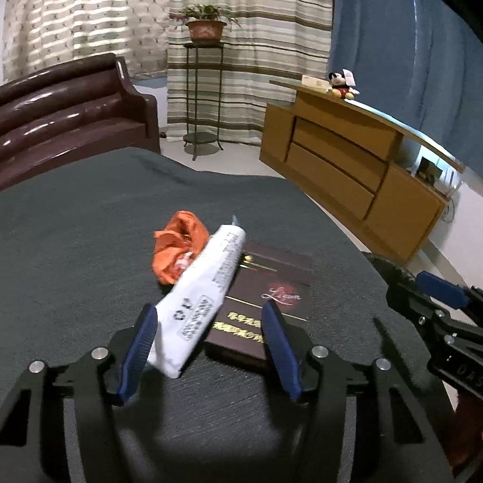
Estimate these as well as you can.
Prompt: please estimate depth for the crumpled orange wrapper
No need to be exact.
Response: Approximately 14 cm.

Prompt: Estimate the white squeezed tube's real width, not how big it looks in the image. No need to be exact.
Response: Approximately 3 cm.

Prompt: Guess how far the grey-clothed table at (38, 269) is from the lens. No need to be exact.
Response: Approximately 16 cm.

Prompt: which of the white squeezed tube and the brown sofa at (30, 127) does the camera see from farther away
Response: The brown sofa.

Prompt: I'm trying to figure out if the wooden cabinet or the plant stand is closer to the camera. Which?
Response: The wooden cabinet.

